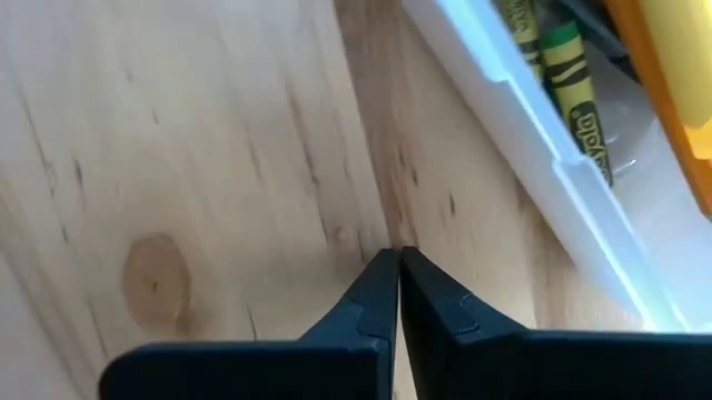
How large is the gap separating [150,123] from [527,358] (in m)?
0.093

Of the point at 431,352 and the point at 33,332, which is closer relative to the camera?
the point at 431,352

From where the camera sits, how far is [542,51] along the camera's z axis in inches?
3.94

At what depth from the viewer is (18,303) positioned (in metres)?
0.088

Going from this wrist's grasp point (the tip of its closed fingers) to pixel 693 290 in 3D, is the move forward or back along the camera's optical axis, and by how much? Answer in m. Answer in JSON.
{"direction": "forward", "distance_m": 0.023}

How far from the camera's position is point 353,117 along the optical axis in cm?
9.8

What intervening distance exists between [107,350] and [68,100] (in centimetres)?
6.4

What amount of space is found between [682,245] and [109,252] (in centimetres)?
18.3

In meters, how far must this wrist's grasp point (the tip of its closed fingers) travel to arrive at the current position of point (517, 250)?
0.040

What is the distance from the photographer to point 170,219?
0.093 m

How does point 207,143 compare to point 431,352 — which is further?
point 207,143

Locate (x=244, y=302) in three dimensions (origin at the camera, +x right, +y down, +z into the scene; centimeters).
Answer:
(-3.3, 2.9, 10.1)

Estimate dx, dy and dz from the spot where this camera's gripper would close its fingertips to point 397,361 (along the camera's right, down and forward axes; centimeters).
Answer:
(0.1, 3.2, 0.3)

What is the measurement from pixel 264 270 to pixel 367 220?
0.032 meters

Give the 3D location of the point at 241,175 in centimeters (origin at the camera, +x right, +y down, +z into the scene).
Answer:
(-3.1, -0.7, 9.5)

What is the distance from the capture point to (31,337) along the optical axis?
0.090 m

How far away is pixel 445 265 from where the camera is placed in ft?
0.365

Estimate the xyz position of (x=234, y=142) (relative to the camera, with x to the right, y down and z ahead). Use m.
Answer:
(-0.033, -0.015, 0.093)

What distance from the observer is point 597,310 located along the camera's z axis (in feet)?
0.414

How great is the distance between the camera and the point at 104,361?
95 mm

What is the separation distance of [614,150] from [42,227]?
16.3 centimetres

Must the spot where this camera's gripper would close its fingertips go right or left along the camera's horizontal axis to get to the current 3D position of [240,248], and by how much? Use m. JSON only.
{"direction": "left", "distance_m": 0.043}

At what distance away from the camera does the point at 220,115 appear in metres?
0.091

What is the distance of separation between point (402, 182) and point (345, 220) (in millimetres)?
20
